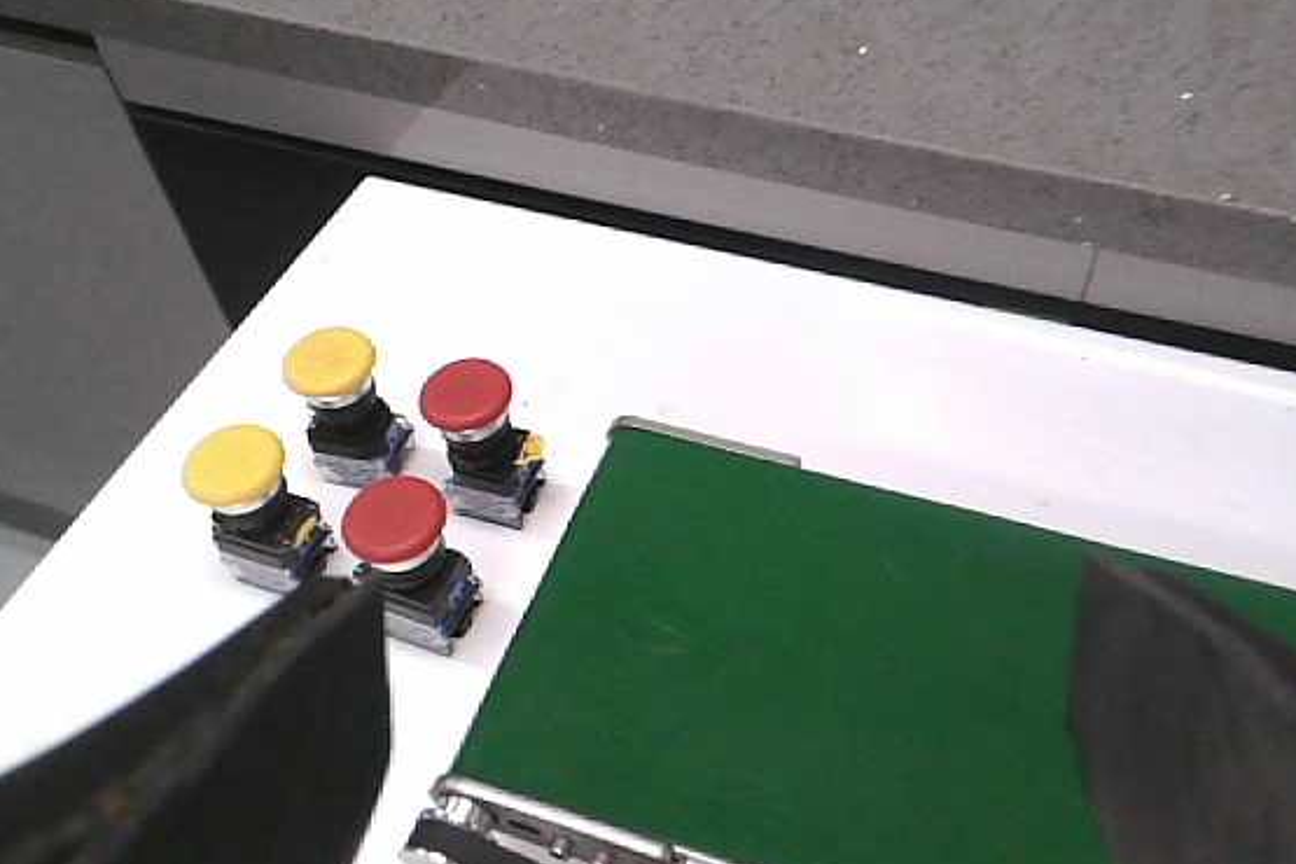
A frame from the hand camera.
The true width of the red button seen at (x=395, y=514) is 37mm.
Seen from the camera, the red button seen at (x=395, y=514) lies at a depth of 428mm.
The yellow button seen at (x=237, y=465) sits 443mm from the camera.
